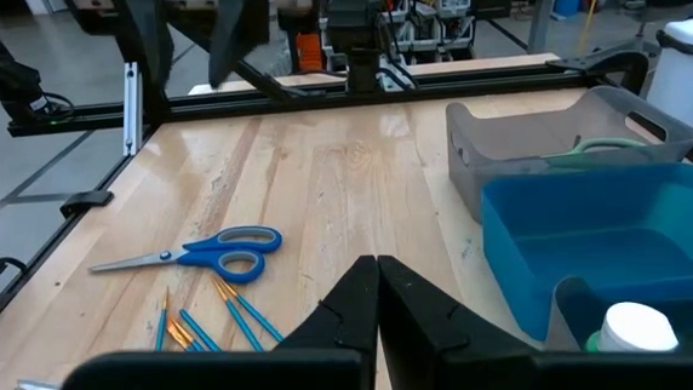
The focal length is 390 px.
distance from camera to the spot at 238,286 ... 14.0 in
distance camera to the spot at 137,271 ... 15.0 in
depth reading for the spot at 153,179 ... 20.7 in
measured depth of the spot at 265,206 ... 17.9 in
